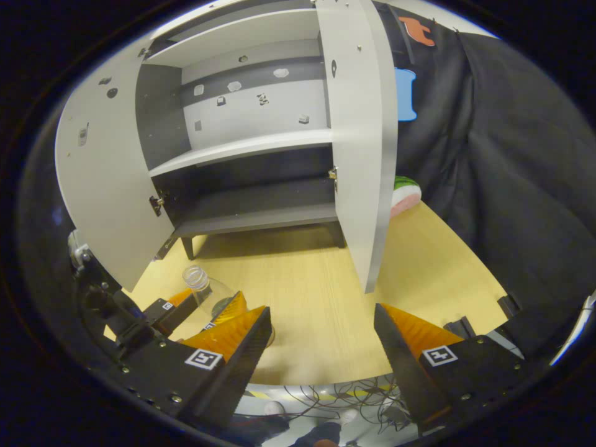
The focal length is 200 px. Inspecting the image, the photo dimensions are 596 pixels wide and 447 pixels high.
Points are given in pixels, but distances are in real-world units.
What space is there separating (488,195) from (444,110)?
19.68 inches

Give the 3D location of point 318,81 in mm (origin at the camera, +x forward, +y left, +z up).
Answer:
(501, -48, 544)

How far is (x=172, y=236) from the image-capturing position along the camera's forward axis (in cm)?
51.5

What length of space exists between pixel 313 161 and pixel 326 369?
2.255ft

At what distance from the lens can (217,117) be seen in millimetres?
564

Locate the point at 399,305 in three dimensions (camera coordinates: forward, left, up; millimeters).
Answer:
(367, -223, -208)

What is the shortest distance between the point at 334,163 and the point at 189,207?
0.52m

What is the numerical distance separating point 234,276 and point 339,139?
462 millimetres

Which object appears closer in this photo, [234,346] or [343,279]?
[234,346]

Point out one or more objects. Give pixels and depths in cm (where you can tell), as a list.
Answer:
- bottle (204, 292)
- counter (319, 292): 44.1 cm

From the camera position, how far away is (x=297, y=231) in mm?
641

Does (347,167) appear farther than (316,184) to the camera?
No

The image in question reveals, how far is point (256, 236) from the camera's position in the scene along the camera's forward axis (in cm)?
65.0

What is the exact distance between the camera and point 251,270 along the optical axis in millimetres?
528

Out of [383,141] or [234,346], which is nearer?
[234,346]

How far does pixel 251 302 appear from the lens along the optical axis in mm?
440

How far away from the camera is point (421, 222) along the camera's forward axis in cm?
58.2

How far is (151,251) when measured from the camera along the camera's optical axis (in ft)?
1.33
